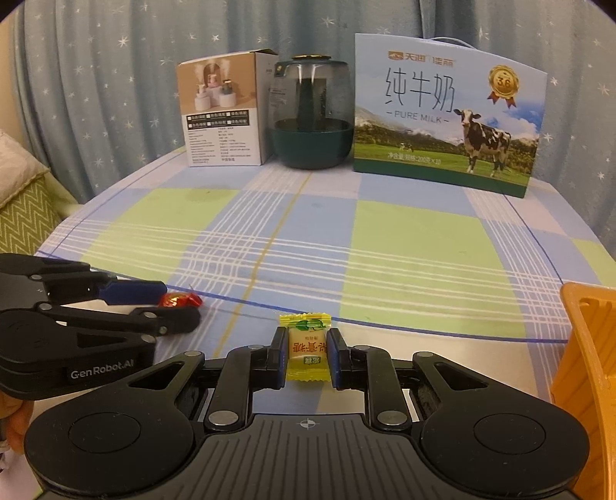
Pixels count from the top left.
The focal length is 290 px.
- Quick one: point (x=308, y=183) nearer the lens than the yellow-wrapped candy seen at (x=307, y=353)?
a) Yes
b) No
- b
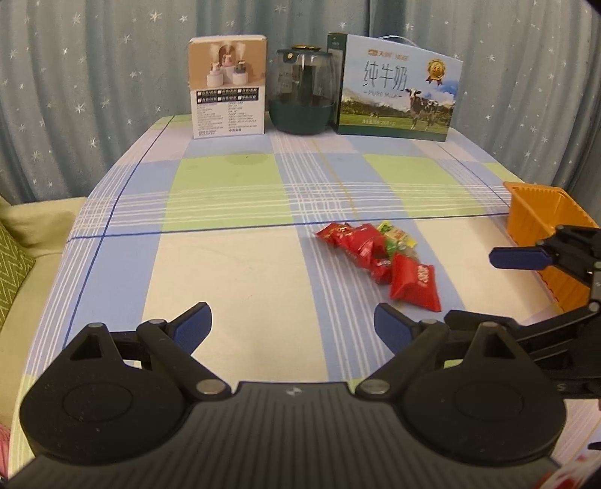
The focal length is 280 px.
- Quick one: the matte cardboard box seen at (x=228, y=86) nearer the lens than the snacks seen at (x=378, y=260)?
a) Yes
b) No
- b
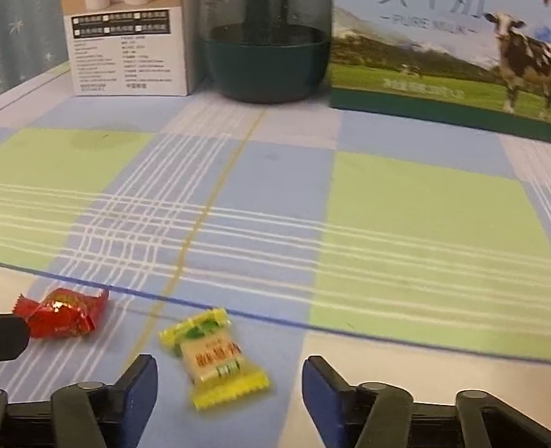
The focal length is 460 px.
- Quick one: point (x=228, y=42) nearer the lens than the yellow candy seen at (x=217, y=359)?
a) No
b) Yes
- a
